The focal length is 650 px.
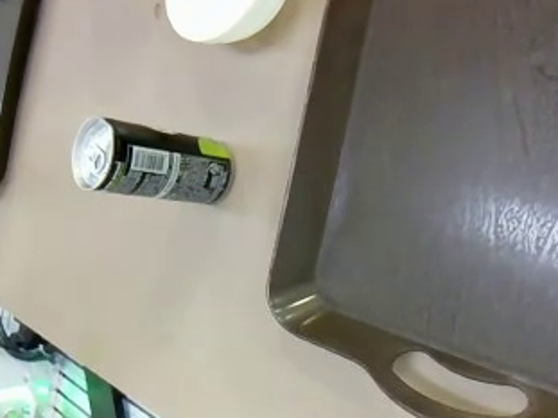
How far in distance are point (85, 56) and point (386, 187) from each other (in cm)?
41.9

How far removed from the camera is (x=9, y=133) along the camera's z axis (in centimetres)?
78.7

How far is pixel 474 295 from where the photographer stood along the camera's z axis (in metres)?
0.359

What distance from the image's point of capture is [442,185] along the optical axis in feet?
1.249

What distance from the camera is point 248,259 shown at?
0.486 m

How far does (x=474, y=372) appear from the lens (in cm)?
35.0

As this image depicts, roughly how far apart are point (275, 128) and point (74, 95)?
1.018ft

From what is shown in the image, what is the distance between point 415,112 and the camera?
399 mm

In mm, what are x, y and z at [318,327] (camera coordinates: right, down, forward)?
(26, 76, 415)

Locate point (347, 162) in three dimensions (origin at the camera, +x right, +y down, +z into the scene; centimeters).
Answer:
(4.5, -3.1, 43.0)

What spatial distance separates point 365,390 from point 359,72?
209 millimetres

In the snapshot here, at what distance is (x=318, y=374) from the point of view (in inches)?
16.90

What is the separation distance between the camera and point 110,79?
0.642m

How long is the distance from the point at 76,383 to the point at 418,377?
0.673 m

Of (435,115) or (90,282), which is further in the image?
(90,282)

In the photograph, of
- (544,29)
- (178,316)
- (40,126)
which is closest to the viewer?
(544,29)

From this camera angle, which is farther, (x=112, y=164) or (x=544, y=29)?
(x=112, y=164)

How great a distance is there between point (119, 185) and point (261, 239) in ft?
0.365

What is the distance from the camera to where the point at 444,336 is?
0.369 metres

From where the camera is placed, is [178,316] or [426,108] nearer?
[426,108]

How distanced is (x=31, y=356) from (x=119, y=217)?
19.06 inches

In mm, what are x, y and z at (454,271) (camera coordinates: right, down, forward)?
(103, 35, 370)

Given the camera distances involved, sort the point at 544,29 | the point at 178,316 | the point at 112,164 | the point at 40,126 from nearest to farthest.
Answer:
the point at 544,29
the point at 112,164
the point at 178,316
the point at 40,126
